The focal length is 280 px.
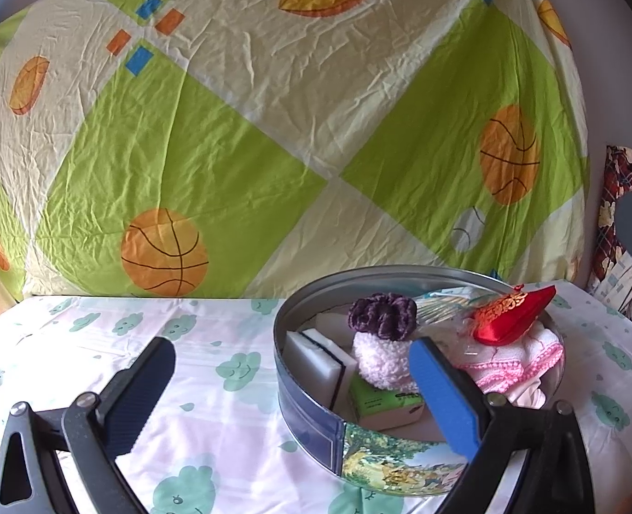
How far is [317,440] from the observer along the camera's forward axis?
15.1cm

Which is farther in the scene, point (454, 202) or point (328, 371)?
point (454, 202)

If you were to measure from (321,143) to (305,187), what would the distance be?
62mm

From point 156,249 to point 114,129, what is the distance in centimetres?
19.5

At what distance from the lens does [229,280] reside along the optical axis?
41.2 cm

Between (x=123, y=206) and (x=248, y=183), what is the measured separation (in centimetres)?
19.3

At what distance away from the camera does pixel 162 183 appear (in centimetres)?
32.8

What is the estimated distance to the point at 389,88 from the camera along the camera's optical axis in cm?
31.1

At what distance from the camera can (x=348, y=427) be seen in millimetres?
125

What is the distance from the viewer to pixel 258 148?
12.87 inches

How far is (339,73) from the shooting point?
0.995 feet

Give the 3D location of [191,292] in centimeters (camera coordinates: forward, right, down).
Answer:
(41.5, -19.8, 5.7)

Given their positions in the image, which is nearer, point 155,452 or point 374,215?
point 155,452

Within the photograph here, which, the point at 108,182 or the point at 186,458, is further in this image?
the point at 108,182

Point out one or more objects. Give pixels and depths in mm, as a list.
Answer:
- round blue tin (317,423): 144 mm
- white tablecloth (207,405): 215 mm
- pink cloth (515,364): 163 mm
- green pack (384,403): 179 mm
- purple scrunchie (384,315): 206 mm
- fluffy pink scrunchie (379,361): 173 mm

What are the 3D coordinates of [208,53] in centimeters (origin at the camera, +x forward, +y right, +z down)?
(27.8, -13.4, -27.0)

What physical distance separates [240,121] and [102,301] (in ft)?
1.302

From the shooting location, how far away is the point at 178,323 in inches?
14.03
